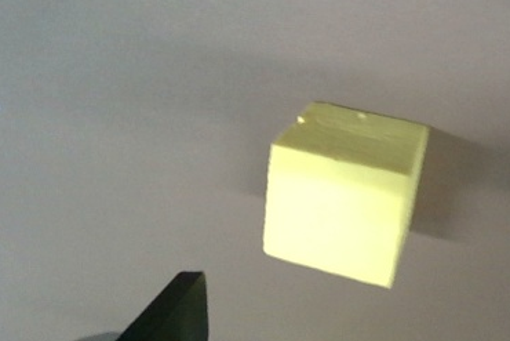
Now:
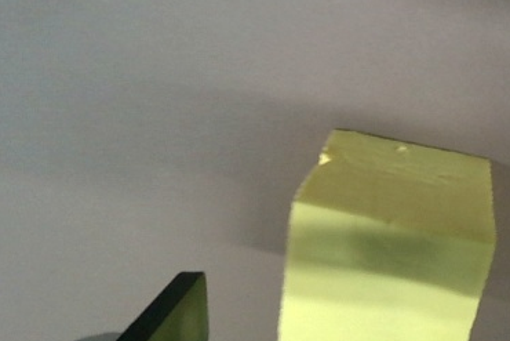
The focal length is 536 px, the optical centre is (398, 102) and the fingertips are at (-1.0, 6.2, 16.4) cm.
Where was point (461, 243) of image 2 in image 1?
[390, 175]
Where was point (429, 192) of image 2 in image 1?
[373, 144]
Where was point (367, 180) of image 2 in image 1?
[329, 134]
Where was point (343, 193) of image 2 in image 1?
[309, 142]
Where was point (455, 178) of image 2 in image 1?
[397, 137]
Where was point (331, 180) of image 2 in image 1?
[302, 133]
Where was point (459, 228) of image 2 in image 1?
[390, 166]
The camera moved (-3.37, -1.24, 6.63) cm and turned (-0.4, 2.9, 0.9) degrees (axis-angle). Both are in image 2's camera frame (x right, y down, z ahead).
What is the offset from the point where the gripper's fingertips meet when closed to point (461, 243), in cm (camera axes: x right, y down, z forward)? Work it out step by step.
In image 1: (390, 175)
Lens distortion: small
Corrected for the turn = (390, 175) rotated by (0.4, -2.9, -0.9) degrees = (364, 172)
Disparity in x = 364 − 461 = -97 px
Pixels from centre = 364 − 398 = -34 px
Depth = (focal length × move right − pixels from centre × move ahead) ÷ disparity = (536 × (-3.37) − (-34) × 6.63) ÷ (-97) = (-1806.32 − (-225.42)) ÷ (-97) = -1580.9 ÷ (-97) = 16.3 cm
Right of the camera = (x − centre x) × depth ÷ focal length = (461 − 398) × 16.3 ÷ 536 = 1.9 cm
Down from the camera = (y − centre y) × depth ÷ focal length = (243 − 102) × 16.3 ÷ 536 = 4.3 cm
Offset = (right, down, depth) − fingertips = (1.9, 4.3, 16.3) − (-1.0, 6.2, 16.4) = (2.9, -1.9, -0.1) cm
Would the fingertips close on that exact spot? no
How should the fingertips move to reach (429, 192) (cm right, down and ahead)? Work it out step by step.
In image 1: (373, 144)
Lens distortion: small
Corrected for the turn = (373, 144) rotated by (0.4, -2.9, -0.9) degrees = (346, 141)
Disparity in x = 346 − 429 = -83 px
Pixels from centre = 346 − 398 = -52 px
Depth = (focal length × move right − pixels from centre × move ahead) ÷ disparity = (536 × (-3.37) − (-52) × 6.63) ÷ (-83) = (-1806.32 − (-344.76)) ÷ (-83) = -1461.56 ÷ (-83) = 17.6 cm
Right of the camera = (x − centre x) × depth ÷ focal length = (429 − 398) × 17.6 ÷ 536 = 1.0 cm
Down from the camera = (y − centre y) × depth ÷ focal length = (192 − 102) × 17.6 ÷ 536 = 3.0 cm
Offset = (right, down, depth) − fingertips = (1.0, 3.0, 17.6) − (-1.0, 6.2, 16.4) = (2.0, -3.2, 1.2) cm
Would the fingertips close on that exact spot? no
